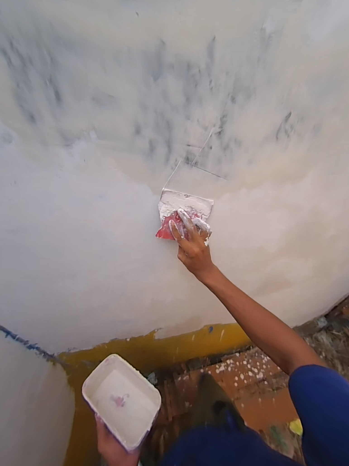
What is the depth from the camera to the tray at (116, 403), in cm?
45.1
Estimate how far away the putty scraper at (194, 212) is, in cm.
39.4
